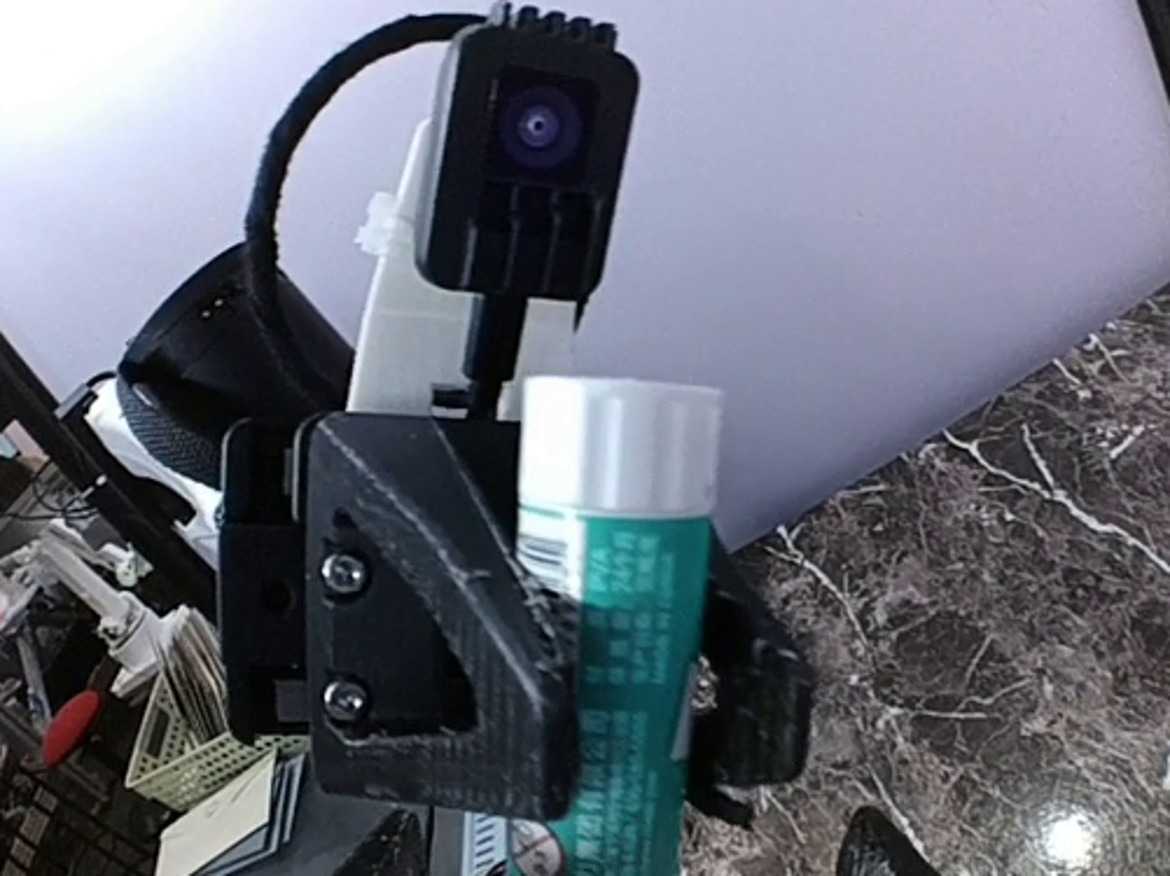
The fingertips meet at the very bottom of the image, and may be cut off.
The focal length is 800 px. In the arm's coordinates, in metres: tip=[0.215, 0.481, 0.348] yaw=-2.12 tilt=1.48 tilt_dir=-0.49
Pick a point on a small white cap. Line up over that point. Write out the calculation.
Small white cap: pixel (613, 447)
Going straight down, the gripper lands at: (632, 849)
Error right in the image ≈ 0.022 m, ignoring height (the point only appears left of the landing spot because of the viewpoint)
Error up in the image ≈ 0.019 m
Image right, in the arm's axes = (cos(yaw), sin(yaw)) = (cos(-2.12), sin(-2.12)) = (-0.522, -0.853)
Image up, in the arm's axes = (-sin(yaw), cos(yaw)) = (0.853, -0.522)
Move = error right · image right + error up · image up = 0.022 · (-0.522, -0.853) + 0.019 · (0.853, -0.522) = (0.005, -0.029) m
Target = tip + move = (0.215, 0.481) + (0.005, -0.029) = (0.220, 0.452) m
Length of the move = √(0.005² + (-0.029)²) = 0.029 m
Lined up before moving (within 0.02 m)? 0.029 ≥ 0.02, so no
